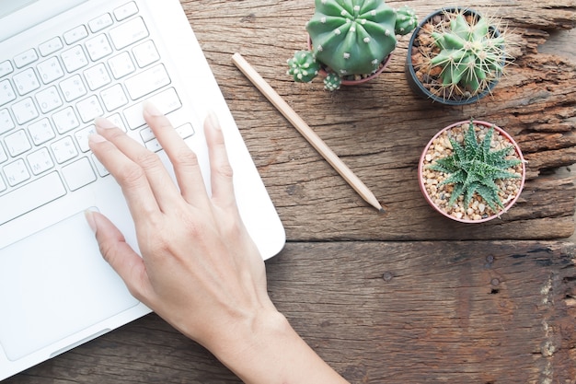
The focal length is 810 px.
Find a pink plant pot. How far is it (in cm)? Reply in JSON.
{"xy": [463, 219], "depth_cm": 60.0}
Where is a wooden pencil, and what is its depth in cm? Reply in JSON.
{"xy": [305, 131], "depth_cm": 61.9}
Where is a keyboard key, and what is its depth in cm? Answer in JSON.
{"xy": [158, 101], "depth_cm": 57.3}
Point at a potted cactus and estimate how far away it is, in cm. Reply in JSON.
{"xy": [471, 171], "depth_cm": 58.3}
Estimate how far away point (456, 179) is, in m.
0.588
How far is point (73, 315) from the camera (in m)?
0.585
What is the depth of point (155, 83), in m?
0.573
